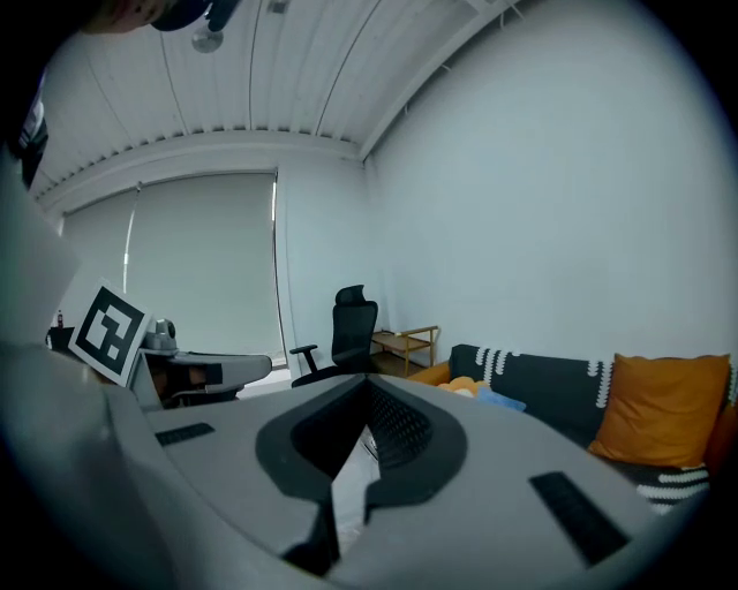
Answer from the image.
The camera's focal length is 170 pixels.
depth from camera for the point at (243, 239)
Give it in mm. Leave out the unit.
1454
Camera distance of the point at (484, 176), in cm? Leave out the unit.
79.4
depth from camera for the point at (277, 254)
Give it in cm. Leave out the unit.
145.0
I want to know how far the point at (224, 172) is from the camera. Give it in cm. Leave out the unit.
132.4
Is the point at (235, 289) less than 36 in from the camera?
No.
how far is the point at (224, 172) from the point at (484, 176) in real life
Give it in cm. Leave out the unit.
238.8
